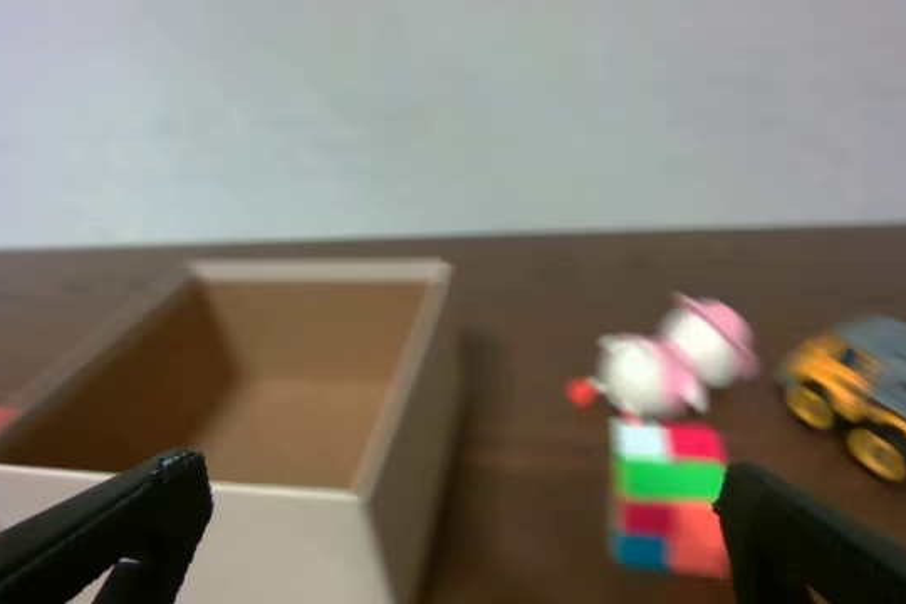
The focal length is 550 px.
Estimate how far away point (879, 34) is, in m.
0.477
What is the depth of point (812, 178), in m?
0.545
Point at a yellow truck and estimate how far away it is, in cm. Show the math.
Pixel: (879, 378)
Edge pixels: (889, 317), (889, 480)
Span in the image = 480 - 317 = 163 px
Physical span ≈ 9.0 cm
Distance = focal length × physical span / span in the image = 550 × 9.0 / 163 = 30.4 cm
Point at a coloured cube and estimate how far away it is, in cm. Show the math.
Pixel: (668, 472)
Edge pixels: (669, 425), (669, 571)
Span in the image = 571 - 425 = 146 px
Physical span ≈ 6.9 cm
Distance = focal length × physical span / span in the image = 550 × 6.9 / 146 = 26.0 cm
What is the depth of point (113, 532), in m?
0.072
